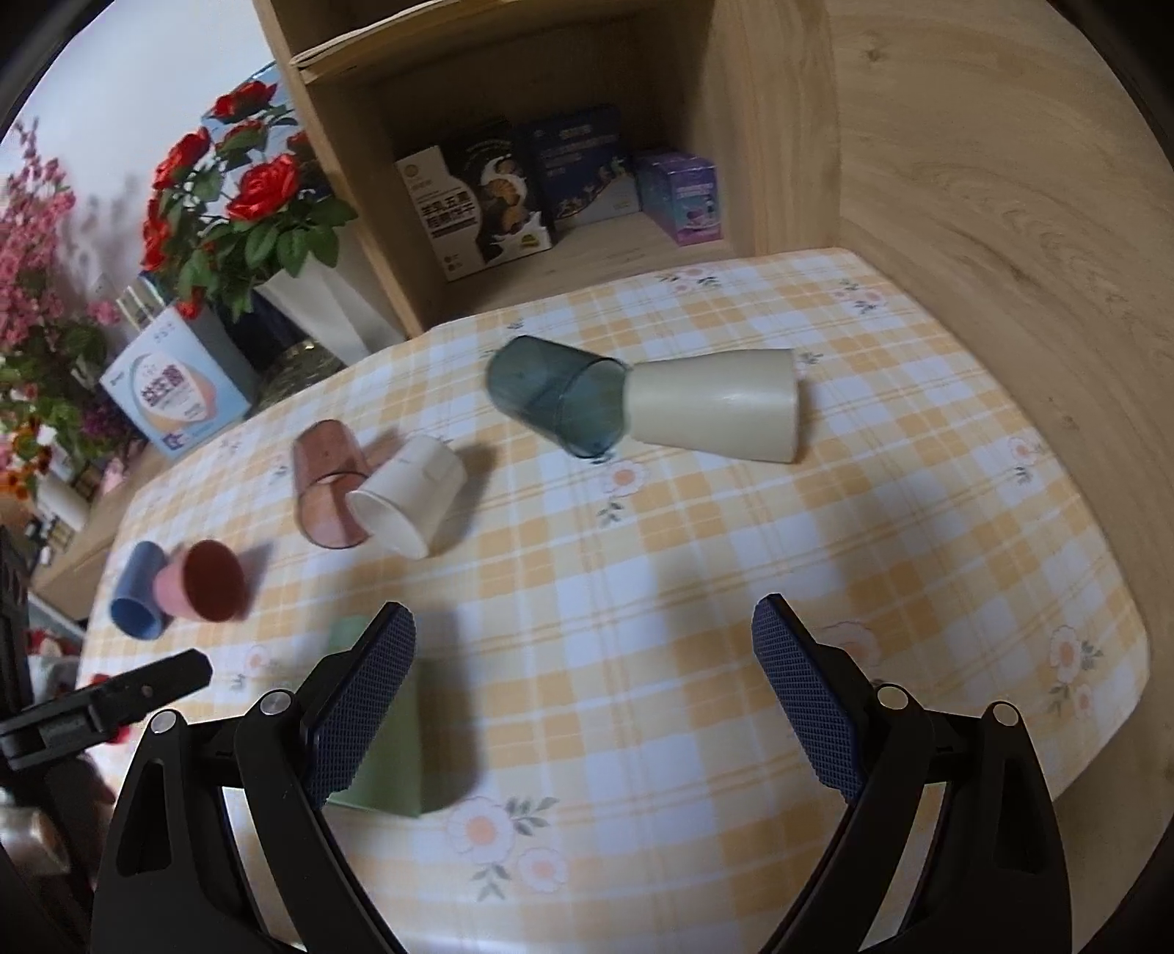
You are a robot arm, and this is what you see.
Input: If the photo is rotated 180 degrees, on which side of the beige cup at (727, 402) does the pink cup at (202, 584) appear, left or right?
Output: right
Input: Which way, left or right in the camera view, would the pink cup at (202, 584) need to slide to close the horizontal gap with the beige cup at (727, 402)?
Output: right
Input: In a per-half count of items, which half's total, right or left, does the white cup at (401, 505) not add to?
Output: right
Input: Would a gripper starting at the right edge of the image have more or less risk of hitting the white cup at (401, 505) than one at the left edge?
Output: less
